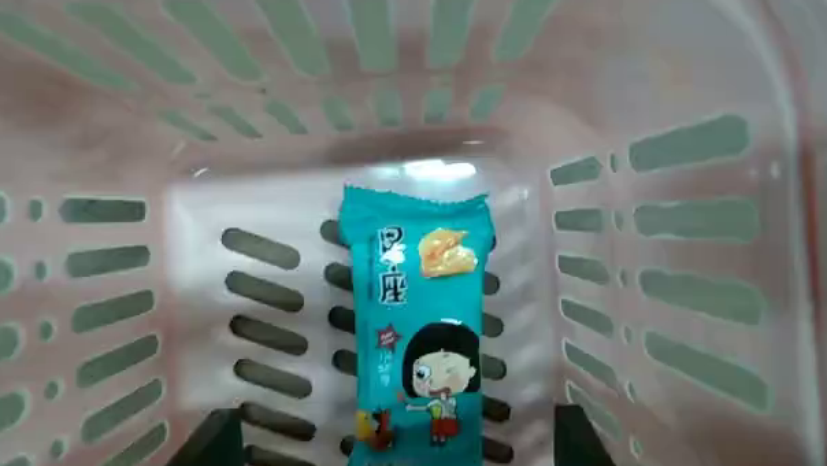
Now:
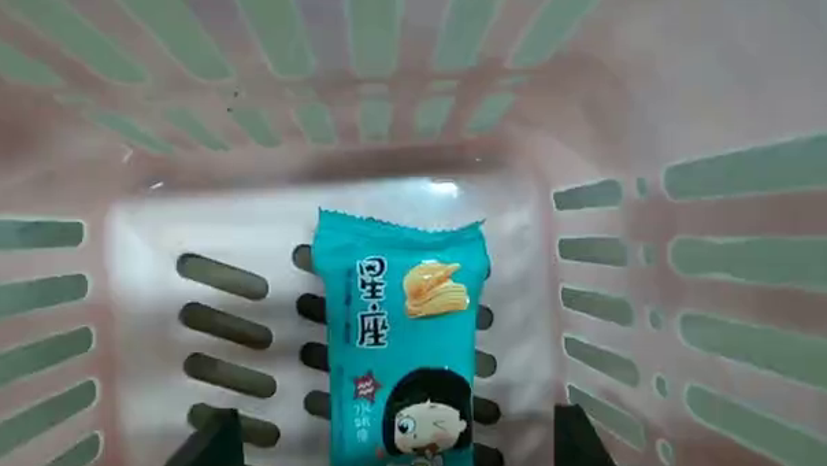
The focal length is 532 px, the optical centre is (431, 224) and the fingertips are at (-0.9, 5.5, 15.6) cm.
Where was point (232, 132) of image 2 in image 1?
[266, 122]
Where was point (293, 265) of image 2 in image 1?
[321, 238]
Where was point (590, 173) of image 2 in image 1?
[575, 151]
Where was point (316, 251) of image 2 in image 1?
[342, 222]
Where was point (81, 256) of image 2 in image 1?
[144, 230]
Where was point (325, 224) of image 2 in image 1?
[349, 198]
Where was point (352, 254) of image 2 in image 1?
[374, 224]
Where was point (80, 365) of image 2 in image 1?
[145, 322]
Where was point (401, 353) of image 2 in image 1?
[418, 309]
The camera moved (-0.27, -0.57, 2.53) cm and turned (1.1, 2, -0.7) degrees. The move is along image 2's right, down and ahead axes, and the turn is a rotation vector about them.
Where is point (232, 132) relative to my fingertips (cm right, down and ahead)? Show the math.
In image 1: (266, 122)
Lens distortion: small, but the shift is too small to rely on once the turn is undone
Depth by eye ≈ 16.0 cm
Right of the camera = (x − centre x) × depth ÷ focal length = (232 − 431) × 16.0 ÷ 532 = -6.0 cm
Down from the camera = (y − centre y) × depth ÷ focal length = (132 − 224) × 16.0 ÷ 532 = -2.8 cm
From the fingertips = (right, down, depth) − fingertips = (-6.0, -2.8, 16.0) − (-0.9, 5.5, 15.6) = (-5.1, -8.3, 0.4) cm
Would the fingertips close on that exact spot? no
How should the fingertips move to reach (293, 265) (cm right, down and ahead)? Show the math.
In image 1: (321, 238)
Lens distortion: small
With the camera's turn undone = (321, 238) rotated by (-1.1, -2, 0.7) degrees = (301, 247)
Parallax in y = 247 − 265 = -18 px
Pixels from centre = 247 − 224 = 23 px
Depth = (focal length × move down − pixels from centre × move ahead) ÷ parallax = (532 × (-0.57) − 23 × 2.53) ÷ (-18) = (-303.24 − 58.19) ÷ (-18) = -361.43 ÷ (-18) = 20.1 cm
Right of the camera = (x − centre x) × depth ÷ focal length = (293 − 431) × 20.1 ÷ 532 = -5.2 cm
Down from the camera = (y − centre y) × depth ÷ focal length = (265 − 224) × 20.1 ÷ 532 = 1.5 cm
From the fingertips = (right, down, depth) − fingertips = (-5.2, 1.5, 20.1) − (-0.9, 5.5, 15.6) = (-4.3, -4.0, 4.5) cm
Would the fingertips close on that exact spot? no
